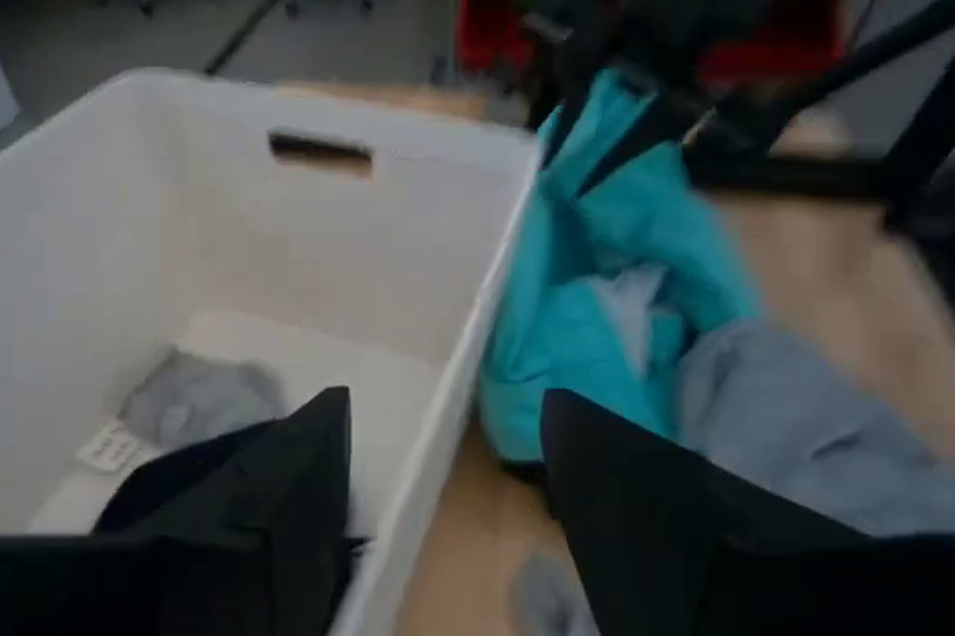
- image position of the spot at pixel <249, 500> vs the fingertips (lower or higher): lower
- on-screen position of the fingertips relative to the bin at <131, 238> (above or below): below
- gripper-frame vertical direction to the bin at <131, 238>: down
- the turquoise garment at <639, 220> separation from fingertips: 15.5 inches
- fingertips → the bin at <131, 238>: 15.9 inches
